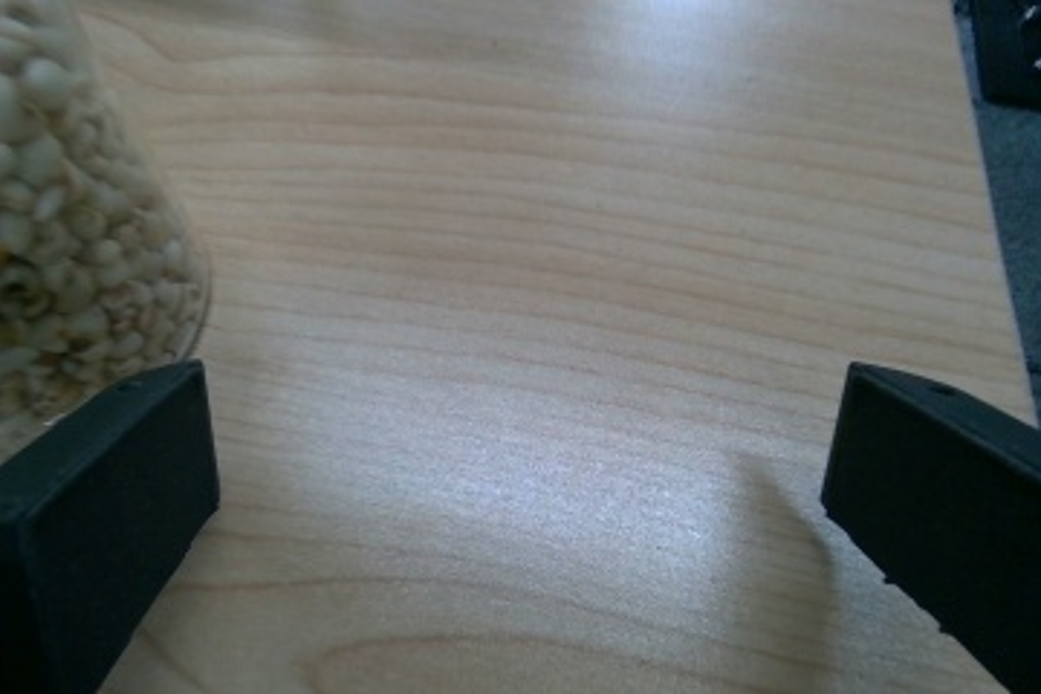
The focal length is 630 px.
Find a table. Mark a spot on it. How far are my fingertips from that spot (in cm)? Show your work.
Where the fingertips would meet: at (511, 383), depth ≈ 11.2 cm
Table: at (602, 290), depth ≈ 12.3 cm
Forward = object depth − fingertip depth = 12.3 − 11.2 = 1.1 cm
Right of the fingertips ≈ 1.9 cm
Down from the fingertips ≈ -1.7 cm
Straight-line distance = √(forward² + right² + down²) = √(1.1² + 1.9² + (-1.7)²) = 2.8 cm
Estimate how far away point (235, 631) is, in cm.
9.4
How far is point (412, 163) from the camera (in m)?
0.139
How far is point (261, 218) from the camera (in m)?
0.132
